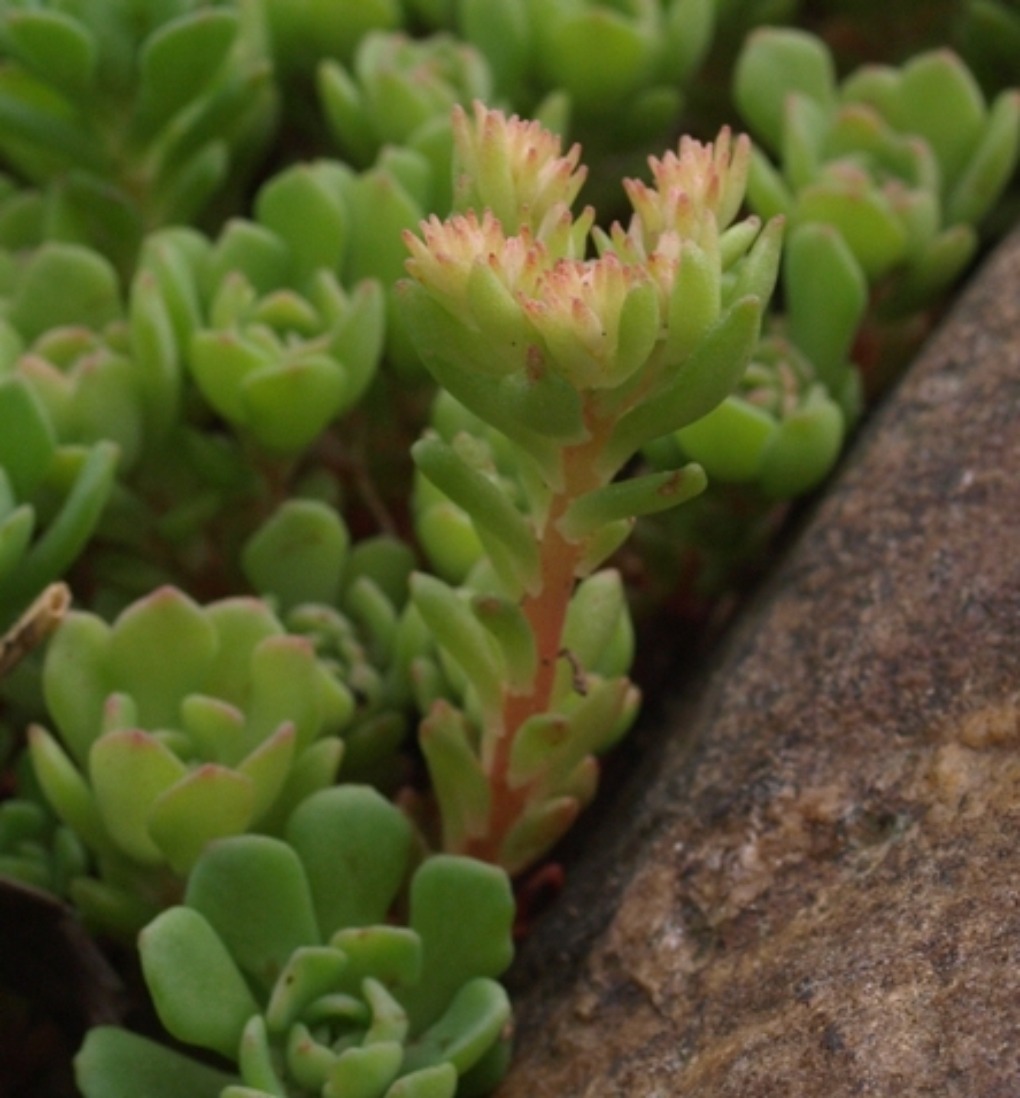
closest between the surface at 825,426 and the surface at 593,437: surface at 593,437
the green succulent leaf at pixel 690,384 → the leaf rosette at pixel 178,738 length (mm): 60
true distance the plant stem at pixel 545,644 to the fleshy leaf at pixel 458,931 (mm): 26
larger camera distance the green succulent leaf at pixel 690,384 or the leaf rosette at pixel 178,738: leaf rosette
3D dist the surface at 676,855 to the surface at 825,426 (mm): 46
the plant stem at pixel 545,644 distance to camera (mm): 204
sensor-to-fleshy leaf at pixel 458,931 distance (mm): 205
the surface at 621,890 depth value (mm): 214
